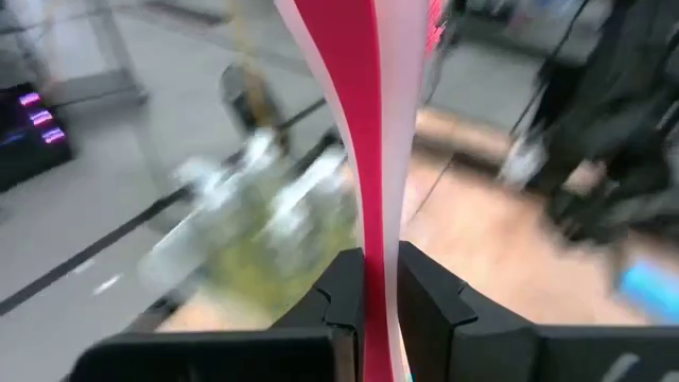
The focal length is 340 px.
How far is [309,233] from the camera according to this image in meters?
0.302

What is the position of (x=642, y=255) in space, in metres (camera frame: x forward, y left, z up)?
(0.558, -0.493, -0.100)

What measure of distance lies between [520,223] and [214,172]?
20.95 inches

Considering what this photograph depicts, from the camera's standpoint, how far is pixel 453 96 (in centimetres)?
281.8

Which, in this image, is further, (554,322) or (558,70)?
(558,70)

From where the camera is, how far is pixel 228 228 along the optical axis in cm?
31.0

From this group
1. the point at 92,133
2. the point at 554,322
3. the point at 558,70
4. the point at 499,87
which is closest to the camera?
the point at 554,322

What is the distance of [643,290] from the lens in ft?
1.632

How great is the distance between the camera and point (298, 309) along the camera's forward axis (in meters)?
0.066

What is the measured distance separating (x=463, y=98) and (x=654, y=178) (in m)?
2.679

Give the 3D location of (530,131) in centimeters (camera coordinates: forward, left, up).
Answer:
(77.6, -42.9, 14.4)

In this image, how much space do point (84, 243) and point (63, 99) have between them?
4.949ft

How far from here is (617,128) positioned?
32.3cm

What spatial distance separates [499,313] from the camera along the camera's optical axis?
62mm

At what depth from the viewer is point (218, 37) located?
381.6 centimetres

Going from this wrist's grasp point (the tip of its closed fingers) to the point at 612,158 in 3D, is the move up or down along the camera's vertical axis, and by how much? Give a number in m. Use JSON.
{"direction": "up", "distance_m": 0.054}

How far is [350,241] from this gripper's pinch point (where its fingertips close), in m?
0.254

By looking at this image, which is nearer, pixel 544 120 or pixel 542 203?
pixel 542 203

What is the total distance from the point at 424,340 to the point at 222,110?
109.79 inches

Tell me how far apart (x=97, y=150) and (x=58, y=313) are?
1217 millimetres

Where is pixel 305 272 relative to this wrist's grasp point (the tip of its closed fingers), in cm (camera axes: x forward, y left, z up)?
(18.4, 4.2, -4.7)

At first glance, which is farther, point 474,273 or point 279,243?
point 474,273

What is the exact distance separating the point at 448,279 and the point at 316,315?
3.2 cm

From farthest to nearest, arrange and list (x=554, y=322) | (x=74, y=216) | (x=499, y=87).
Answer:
(x=499, y=87) → (x=74, y=216) → (x=554, y=322)

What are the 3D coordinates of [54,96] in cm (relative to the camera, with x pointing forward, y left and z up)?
(252.1, 213.3, 73.0)

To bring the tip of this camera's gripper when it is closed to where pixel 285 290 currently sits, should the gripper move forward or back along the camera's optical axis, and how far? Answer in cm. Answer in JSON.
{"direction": "forward", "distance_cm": 20.3}

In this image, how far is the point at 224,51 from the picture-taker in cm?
352.7
